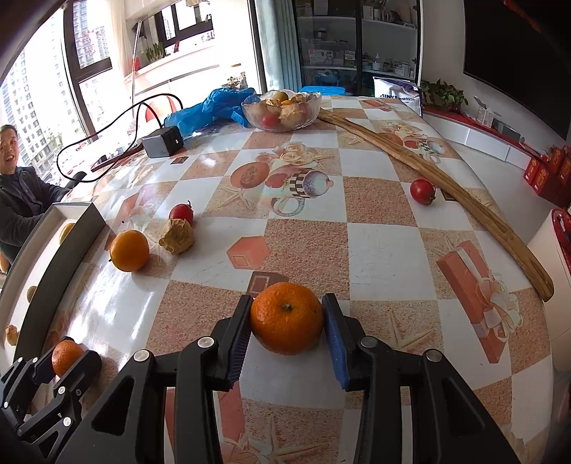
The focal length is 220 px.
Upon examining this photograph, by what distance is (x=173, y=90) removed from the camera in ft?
4.286

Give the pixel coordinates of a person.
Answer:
(18, 193)

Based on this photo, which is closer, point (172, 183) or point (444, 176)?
point (444, 176)

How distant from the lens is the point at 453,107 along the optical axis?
3.879ft

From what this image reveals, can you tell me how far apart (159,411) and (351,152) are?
0.277 m

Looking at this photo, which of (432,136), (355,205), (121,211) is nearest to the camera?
(355,205)

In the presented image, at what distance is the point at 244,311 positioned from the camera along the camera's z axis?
9.9cm

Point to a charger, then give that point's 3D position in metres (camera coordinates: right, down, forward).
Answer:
[162,142], at (-0.189, -0.154, 0.270)

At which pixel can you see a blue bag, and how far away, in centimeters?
(211, 107), 31.4 centimeters

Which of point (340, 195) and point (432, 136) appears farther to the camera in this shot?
point (432, 136)

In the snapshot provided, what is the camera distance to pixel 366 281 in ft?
0.435

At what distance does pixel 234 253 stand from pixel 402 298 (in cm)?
11.9

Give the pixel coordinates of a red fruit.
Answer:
(181, 213)

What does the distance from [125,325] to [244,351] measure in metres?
0.107

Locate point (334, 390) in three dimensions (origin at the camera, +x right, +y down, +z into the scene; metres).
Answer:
(0.024, 0.075, 0.093)

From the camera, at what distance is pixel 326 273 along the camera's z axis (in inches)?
5.47

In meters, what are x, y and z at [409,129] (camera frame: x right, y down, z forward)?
(0.194, -0.182, 0.279)

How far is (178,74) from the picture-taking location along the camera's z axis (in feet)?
3.937

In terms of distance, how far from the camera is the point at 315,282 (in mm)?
135

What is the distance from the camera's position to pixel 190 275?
0.147m

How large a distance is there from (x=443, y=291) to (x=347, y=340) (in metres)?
0.094

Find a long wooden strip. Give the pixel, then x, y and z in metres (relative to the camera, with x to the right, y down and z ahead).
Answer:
(446, 182), at (0.163, -0.063, 0.177)

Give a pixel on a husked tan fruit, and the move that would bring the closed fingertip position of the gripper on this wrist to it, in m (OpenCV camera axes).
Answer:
[177, 236], offset (-0.080, -0.042, 0.016)
